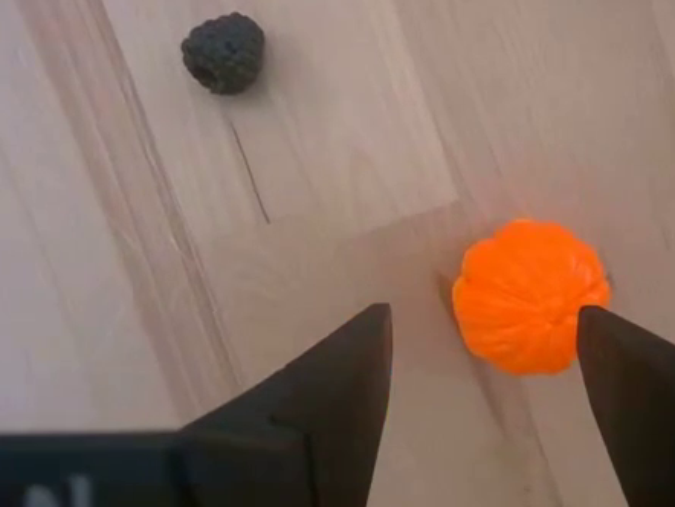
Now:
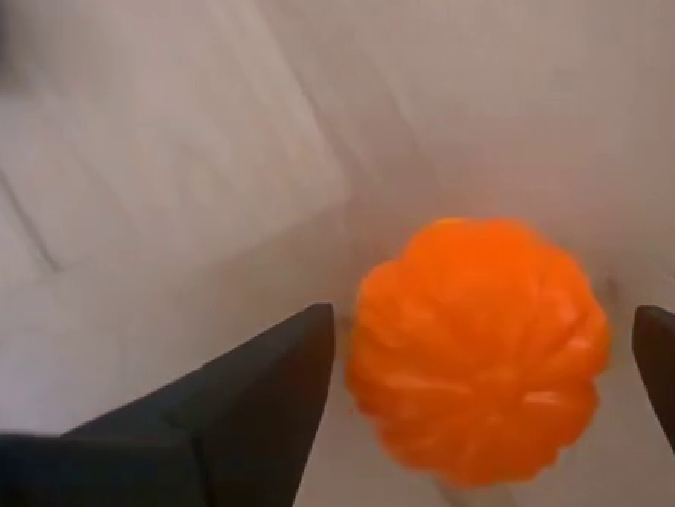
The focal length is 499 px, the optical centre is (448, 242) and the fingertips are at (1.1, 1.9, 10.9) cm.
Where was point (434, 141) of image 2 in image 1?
[512, 171]
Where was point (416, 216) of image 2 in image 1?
[495, 215]
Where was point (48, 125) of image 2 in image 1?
[280, 131]
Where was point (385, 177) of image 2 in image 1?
[479, 190]
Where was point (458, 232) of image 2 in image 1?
[530, 227]
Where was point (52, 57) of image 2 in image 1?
[291, 89]
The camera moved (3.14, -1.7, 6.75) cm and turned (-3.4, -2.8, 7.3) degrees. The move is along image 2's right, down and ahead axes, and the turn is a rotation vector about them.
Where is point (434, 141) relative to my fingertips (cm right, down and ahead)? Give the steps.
In image 1: (512, 171)
Lens distortion: small
Without the rotation = (512, 171) rotated by (3.4, 2.8, -7.3) degrees = (526, 131)
Parallax in x = 526 - 434 = 92 px
Pixels from centre = 526 - 448 = 78 px
Depth = (focal length · move right - pixels from centre · move ahead) / parallax = (499 · 3.14 - 78 · 6.75) / 92 = (1566.86 - 526.5) / 92 = 1040.36 / 92 = 11.3 cm
Right of the camera = (x - centre x) · depth / focal length = (434 - 448) · 11.3 / 499 = -0.3 cm
Down from the camera = (y - centre y) · depth / focal length = (141 - 242) · 11.3 / 499 = -2.3 cm
From the fingertips = (right, down, depth) - fingertips = (-0.3, -2.3, 11.3) - (1.1, 1.9, 10.9) = (-1.4, -4.2, 0.4) cm
Is that point where the fingertips would close? no
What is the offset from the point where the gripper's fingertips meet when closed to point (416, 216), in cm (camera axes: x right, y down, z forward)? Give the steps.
In image 1: (495, 215)
Lens distortion: small
Without the rotation = (495, 215) rotated by (3.4, 2.8, -7.3) degrees = (514, 178)
Parallax in x = 514 - 416 = 98 px
Pixels from centre = 514 - 448 = 66 px
Depth = (focal length · move right - pixels from centre · move ahead) / parallax = (499 · 3.14 - 66 · 6.75) / 98 = (1566.86 - 445.5) / 98 = 1121.36 / 98 = 11.4 cm
Right of the camera = (x - centre x) · depth / focal length = (416 - 448) · 11.4 / 499 = -0.7 cm
Down from the camera = (y - centre y) · depth / focal length = (216 - 242) · 11.4 / 499 = -0.6 cm
From the fingertips = (right, down, depth) - fingertips = (-0.7, -0.6, 11.4) - (1.1, 1.9, 10.9) = (-1.8, -2.5, 0.5) cm
Is that point where the fingertips would close? no
